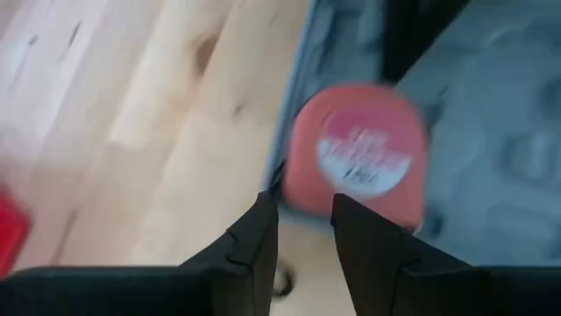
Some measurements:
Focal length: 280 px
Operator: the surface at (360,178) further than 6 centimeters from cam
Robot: yes
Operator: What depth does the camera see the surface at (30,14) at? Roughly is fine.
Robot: Its depth is about 20 centimeters.
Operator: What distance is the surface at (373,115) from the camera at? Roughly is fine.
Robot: It's about 11 centimeters away.
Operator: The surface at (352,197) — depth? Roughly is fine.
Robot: The surface at (352,197) sits about 11 centimeters away.
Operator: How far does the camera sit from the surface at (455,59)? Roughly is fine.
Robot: Depth: 14 centimeters.
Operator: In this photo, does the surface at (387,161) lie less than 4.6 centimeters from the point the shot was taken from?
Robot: no
